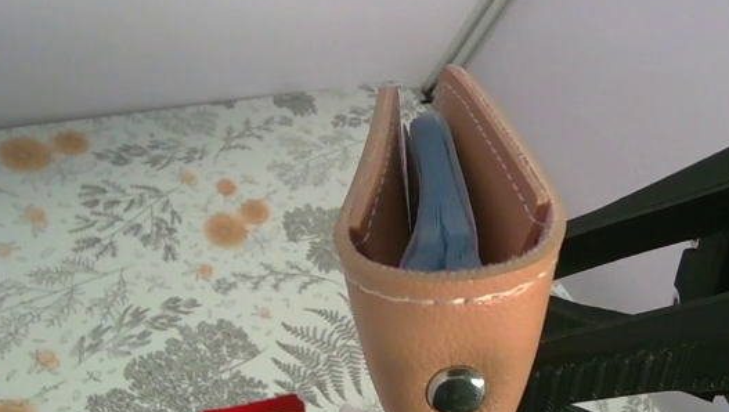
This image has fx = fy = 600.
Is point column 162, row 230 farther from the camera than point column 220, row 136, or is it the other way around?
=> point column 220, row 136
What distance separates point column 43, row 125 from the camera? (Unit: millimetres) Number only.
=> 598
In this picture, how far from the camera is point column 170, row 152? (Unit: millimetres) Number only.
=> 638
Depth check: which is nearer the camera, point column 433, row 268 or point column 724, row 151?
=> point column 433, row 268
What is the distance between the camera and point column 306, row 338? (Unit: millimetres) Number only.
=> 565
